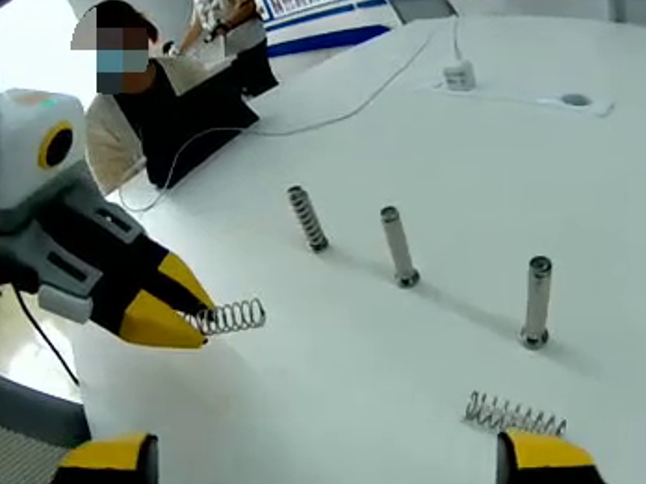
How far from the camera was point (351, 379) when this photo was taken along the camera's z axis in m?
0.214

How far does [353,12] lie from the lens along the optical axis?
8.643 feet

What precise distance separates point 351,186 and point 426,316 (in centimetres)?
18.8

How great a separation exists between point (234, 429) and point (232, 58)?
7.527 ft

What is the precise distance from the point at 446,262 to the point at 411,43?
2.488 ft

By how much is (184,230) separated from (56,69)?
13.782 feet

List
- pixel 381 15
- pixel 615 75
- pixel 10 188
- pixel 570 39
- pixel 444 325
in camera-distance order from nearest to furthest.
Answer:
pixel 10 188 < pixel 444 325 < pixel 615 75 < pixel 570 39 < pixel 381 15

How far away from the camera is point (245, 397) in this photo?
0.228 meters

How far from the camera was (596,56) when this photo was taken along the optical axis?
47.7cm

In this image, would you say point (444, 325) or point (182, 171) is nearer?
point (444, 325)

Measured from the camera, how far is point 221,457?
199mm

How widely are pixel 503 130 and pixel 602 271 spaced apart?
0.728ft

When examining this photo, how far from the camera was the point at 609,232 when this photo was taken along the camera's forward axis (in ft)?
0.729

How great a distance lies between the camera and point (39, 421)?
231mm

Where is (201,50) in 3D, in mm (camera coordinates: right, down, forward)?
(-751, -1186, 2130)

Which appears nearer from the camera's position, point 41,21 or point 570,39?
point 570,39

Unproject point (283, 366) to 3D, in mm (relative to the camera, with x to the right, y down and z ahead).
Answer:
(-26, 79, 240)

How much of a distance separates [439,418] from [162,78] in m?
1.042

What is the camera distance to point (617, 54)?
18.31 inches

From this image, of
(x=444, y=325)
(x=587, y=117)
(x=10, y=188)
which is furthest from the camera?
(x=587, y=117)

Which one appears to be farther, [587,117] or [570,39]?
[570,39]

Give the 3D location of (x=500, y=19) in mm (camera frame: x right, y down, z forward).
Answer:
(466, -597, 839)

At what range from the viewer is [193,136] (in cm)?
61.8
